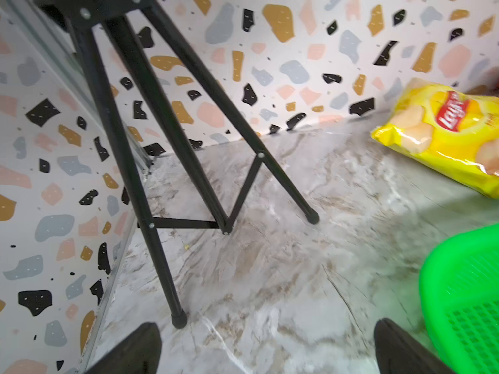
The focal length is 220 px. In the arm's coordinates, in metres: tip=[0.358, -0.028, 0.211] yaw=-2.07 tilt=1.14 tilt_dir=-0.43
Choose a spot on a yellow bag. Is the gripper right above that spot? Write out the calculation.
Yellow bag: pixel (462, 133)
Spot straight below the gripper: (295, 366)
Gap right in the image: about 0.258 m
Gap up in the image: about 0.242 m
Image right, in the arm's axes = (cos(yaw), sin(yaw)) = (cos(-2.07), sin(-2.07)) = (-0.479, -0.878)
Image up, in the arm's axes = (-sin(yaw), cos(yaw)) = (0.878, -0.479)
Move = gap right * image right + gap up * image up = 0.258 * (-0.479, -0.878) + 0.242 * (0.878, -0.479) = (0.089, -0.342) m
Target = tip + move = (0.358, -0.028) + (0.089, -0.342) = (0.447, -0.370) m
Distance to move = sqrt(0.089^2 + (-0.342)^2) = 0.353 m
Lined up (within 0.02 m)? 0.353 >= 0.02, so no
